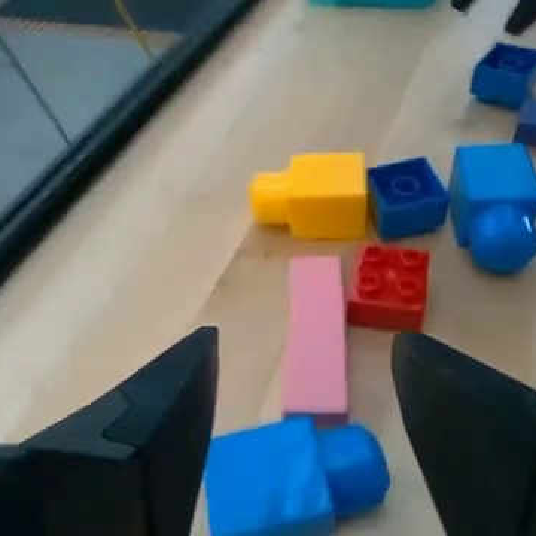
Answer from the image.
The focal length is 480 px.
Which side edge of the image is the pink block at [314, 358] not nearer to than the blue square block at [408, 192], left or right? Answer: right
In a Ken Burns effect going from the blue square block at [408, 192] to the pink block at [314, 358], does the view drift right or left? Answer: left
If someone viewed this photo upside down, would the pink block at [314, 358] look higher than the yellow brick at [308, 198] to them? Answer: yes
